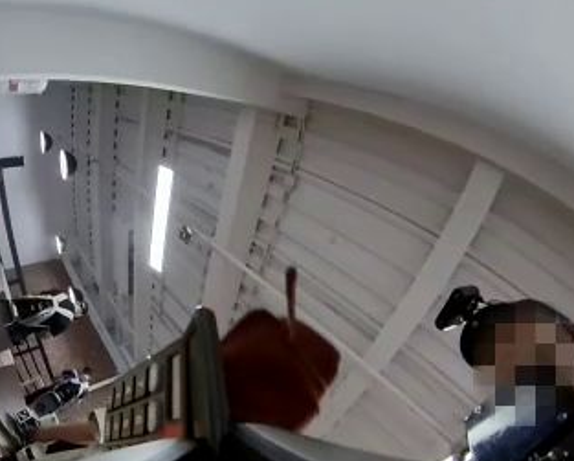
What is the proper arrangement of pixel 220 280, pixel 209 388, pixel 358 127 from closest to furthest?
pixel 209 388 < pixel 358 127 < pixel 220 280

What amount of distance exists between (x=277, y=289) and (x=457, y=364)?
158.3cm

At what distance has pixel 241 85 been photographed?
5.211ft

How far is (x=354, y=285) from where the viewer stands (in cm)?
210.6

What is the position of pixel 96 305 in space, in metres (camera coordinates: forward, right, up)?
(3.616, -3.038, -1.127)

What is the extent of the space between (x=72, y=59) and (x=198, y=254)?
2457 mm

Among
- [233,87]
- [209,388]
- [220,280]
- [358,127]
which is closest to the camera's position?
[209,388]

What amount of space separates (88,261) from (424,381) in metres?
4.695

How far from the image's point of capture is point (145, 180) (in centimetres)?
330.6

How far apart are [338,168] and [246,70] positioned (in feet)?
3.001

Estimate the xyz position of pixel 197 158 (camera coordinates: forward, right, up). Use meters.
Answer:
(2.977, -0.952, 0.820)

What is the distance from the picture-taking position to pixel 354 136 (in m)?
1.989

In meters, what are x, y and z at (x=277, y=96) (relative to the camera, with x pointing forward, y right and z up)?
(1.863, -0.032, 0.897)

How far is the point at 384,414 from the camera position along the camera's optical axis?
6.408 feet

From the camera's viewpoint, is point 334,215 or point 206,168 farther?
point 206,168

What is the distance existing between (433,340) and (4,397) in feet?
7.842

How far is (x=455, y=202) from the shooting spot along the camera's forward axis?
1.636m

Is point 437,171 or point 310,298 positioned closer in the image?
point 437,171

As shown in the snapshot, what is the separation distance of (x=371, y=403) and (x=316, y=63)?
2357 mm

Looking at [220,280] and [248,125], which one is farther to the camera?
[220,280]

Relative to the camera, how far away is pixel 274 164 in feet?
8.028

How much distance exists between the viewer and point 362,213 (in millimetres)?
2024

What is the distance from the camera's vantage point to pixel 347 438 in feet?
7.010
